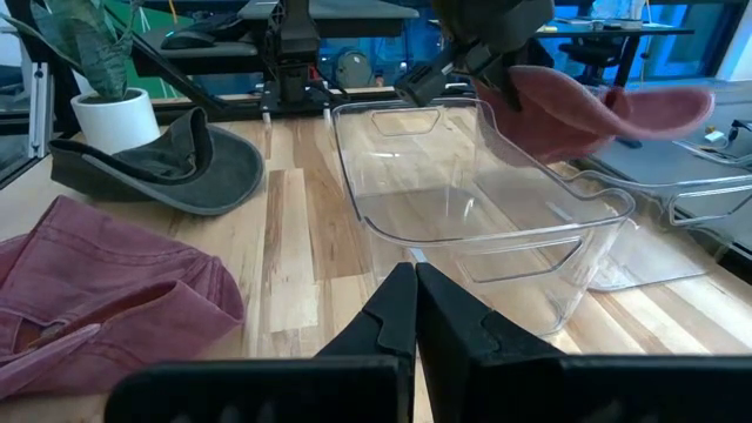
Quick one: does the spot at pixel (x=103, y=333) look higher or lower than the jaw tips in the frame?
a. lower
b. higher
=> a
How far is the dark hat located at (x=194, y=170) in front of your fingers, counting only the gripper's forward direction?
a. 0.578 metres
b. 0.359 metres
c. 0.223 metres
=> b
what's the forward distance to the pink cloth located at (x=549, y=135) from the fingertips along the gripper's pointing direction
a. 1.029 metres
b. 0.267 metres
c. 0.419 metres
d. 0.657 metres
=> b
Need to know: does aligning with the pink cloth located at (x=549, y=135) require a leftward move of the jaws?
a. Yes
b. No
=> b
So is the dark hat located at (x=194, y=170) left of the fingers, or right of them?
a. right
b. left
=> b
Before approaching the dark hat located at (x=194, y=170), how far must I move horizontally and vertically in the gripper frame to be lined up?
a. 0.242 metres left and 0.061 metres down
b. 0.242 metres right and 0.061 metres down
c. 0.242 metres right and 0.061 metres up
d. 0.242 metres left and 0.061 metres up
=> a
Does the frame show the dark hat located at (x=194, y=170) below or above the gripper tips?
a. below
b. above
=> b
